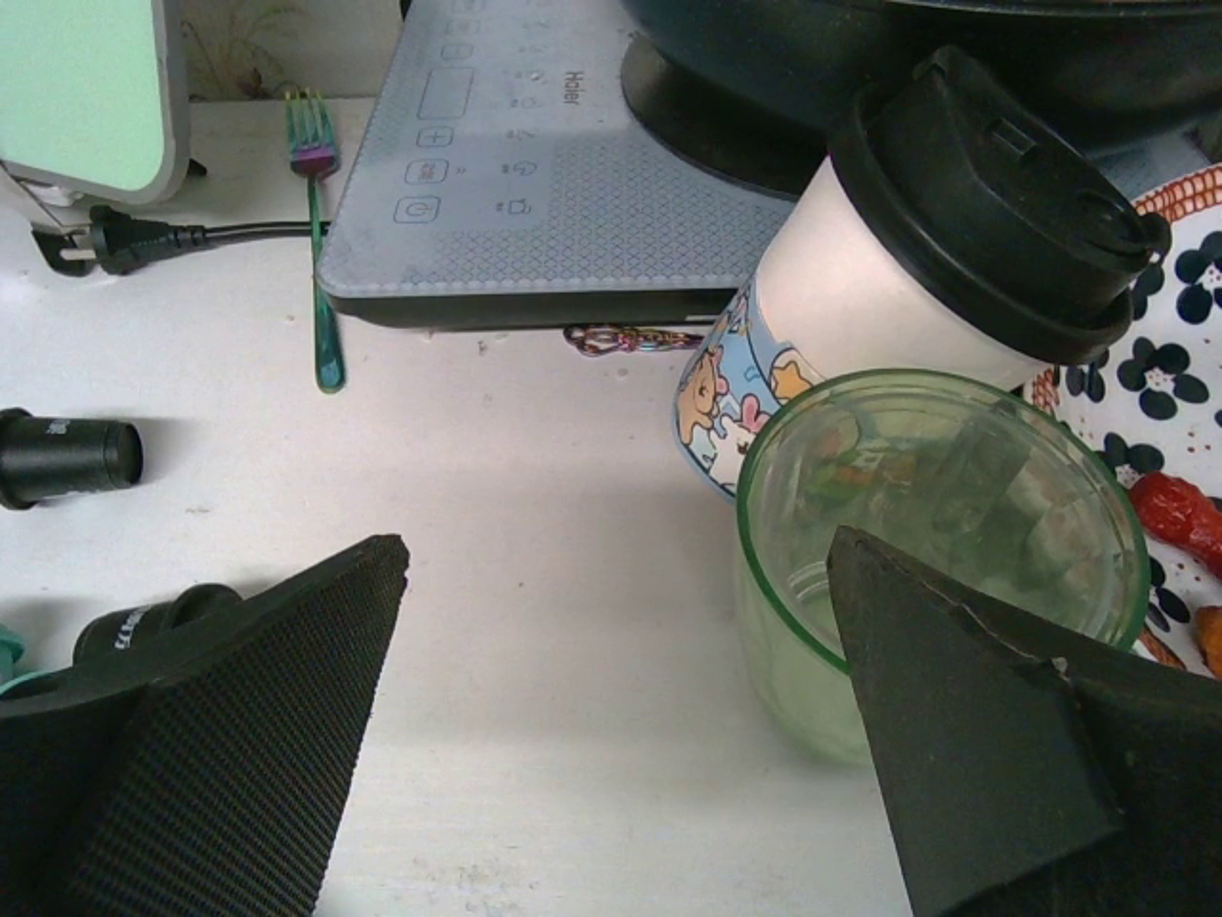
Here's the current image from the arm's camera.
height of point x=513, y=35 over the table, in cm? It's 4.8 cm up.
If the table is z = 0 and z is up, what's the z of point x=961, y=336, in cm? Its height is 10.3 cm.
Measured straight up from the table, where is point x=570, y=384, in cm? Its height is 0.0 cm.
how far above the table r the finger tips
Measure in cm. The drop is 9.6 cm.
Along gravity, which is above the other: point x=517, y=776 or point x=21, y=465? Point x=21, y=465 is higher.
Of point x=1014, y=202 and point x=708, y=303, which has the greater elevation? It's point x=1014, y=202.
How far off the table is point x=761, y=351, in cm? It's 7.3 cm up.
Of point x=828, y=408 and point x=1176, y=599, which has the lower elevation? Point x=1176, y=599 is lower.
